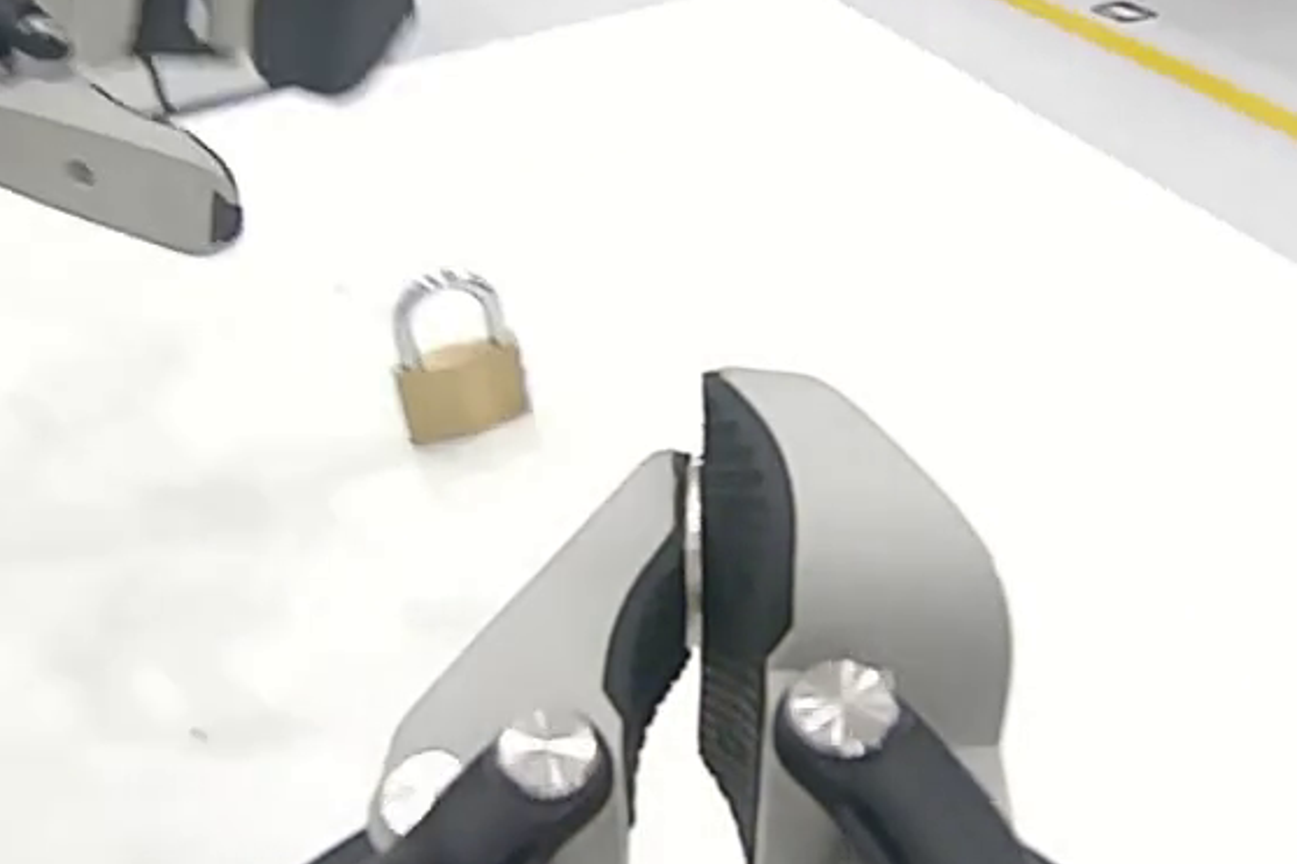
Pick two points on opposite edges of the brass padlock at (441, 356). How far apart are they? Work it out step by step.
Physical size ≈ 4.0 cm
Edges: (396, 368), (511, 339)
Apparent size = √((511 - 396)² + (368 - 339)²) = 119 px
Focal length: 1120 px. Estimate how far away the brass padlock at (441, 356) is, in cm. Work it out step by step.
Depth = focal length × physical size / apparent size = 1120 × 4.0 / 119 = 37.6 cm
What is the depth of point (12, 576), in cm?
35.9
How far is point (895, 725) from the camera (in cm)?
8.2
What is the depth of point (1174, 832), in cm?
26.6
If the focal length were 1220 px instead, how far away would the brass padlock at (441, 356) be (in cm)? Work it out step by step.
Depth = focal length × physical size / apparent size = 1220 × 4.0 / 119 = 41.0 cm
